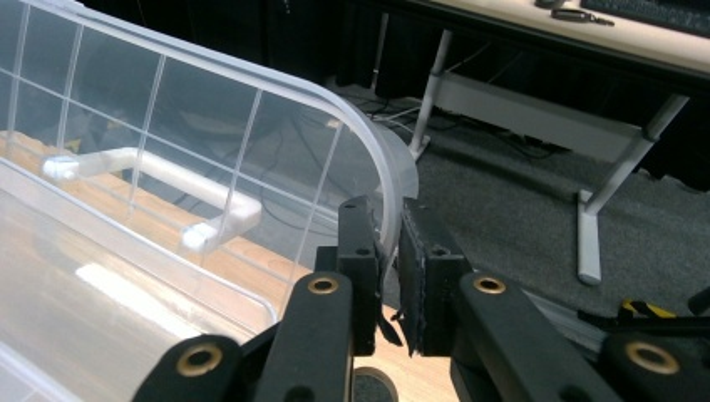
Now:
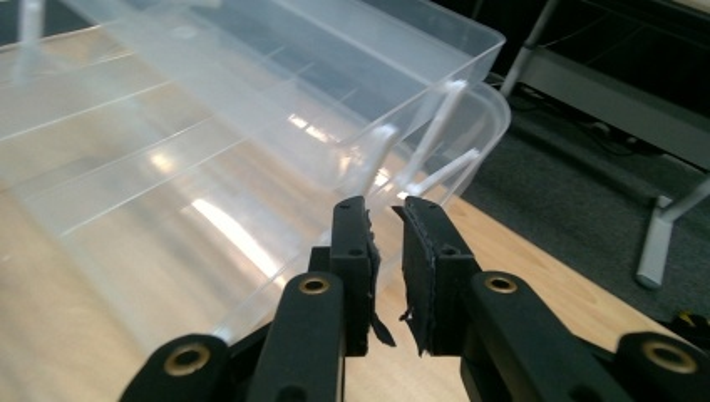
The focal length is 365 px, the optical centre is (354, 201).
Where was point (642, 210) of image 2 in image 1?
[568, 207]
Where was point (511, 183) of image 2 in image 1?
[447, 206]
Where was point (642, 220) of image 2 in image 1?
[571, 217]
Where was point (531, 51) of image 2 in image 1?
[439, 77]
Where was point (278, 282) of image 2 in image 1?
out of view
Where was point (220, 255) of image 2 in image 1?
out of view
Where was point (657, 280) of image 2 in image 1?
[597, 275]
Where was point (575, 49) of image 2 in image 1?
[478, 68]
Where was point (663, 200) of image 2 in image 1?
[585, 194]
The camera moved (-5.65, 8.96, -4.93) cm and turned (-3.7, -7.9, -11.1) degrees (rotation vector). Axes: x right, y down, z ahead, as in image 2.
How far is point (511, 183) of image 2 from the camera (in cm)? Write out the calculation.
Same point in image 1: (447, 206)
Lens distortion: small
Corrected for the turn = (447, 206) rotated by (3.7, 7.9, 11.1) degrees = (502, 206)
Shift in y = 206 - 183 = 23 px
Pixels from centre = 206 - 201 = 5 px
Depth = (focal length * move down - pixels from centre * move ahead) / shift = (365 * 8.96 - 5 * (-4.93)) / 23 = (3270.4 - (-24.65)) / 23 = 3295.05 / 23 = 143.3 cm
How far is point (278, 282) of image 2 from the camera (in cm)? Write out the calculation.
Same point in image 1: out of view, so can't triangulate
Depth by eye ~ 29.3 cm
